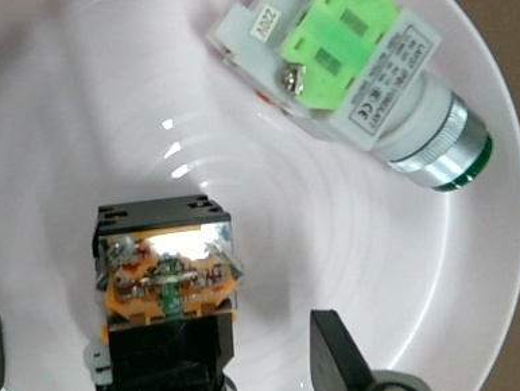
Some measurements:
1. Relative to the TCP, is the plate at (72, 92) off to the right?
No.
